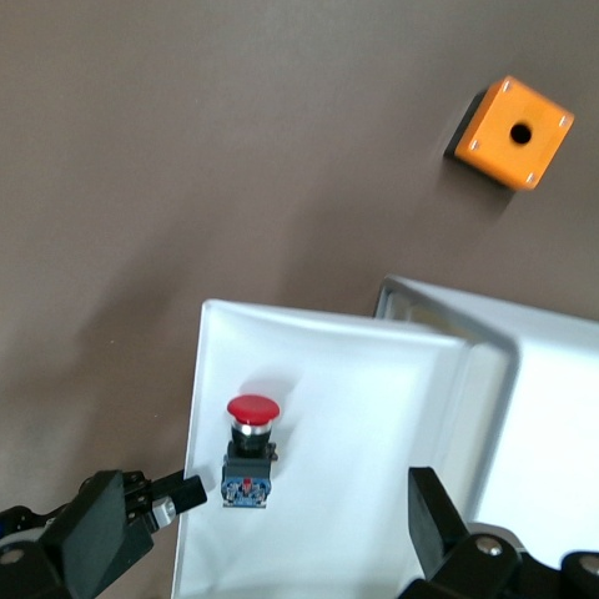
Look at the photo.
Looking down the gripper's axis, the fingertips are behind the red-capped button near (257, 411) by 16.6 cm.
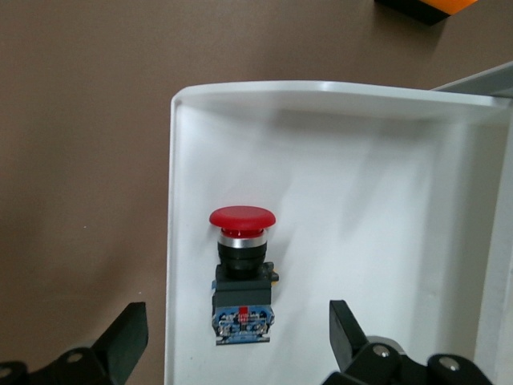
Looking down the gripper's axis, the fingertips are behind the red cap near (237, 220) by 2.7 cm.
